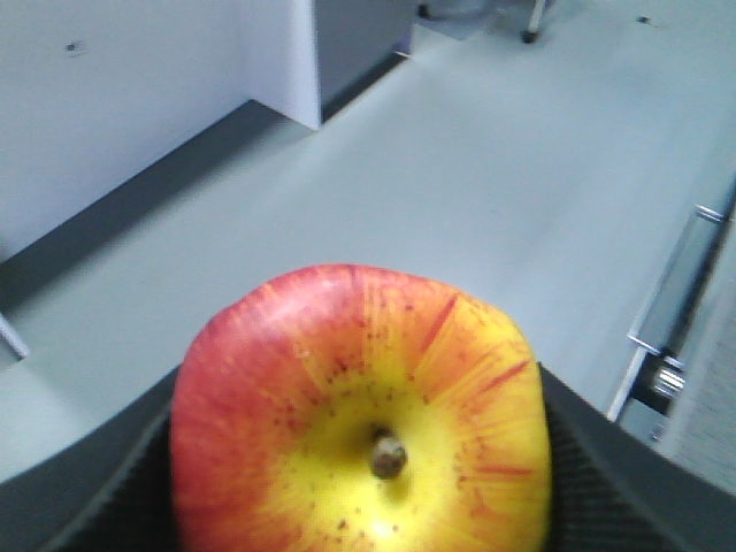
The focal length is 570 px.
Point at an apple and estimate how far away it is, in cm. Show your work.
Location: (359, 407)
Opposite edges: (173, 408), (543, 408)
Size in pixels = 543 - 173 = 370 px
Actual size ~ 6.0 cm
Depth = focal length * actual size / size in pixels = 570 * 6.0 / 370 = 9.2 cm
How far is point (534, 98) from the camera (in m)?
2.171
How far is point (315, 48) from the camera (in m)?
1.785
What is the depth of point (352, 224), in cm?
170.2
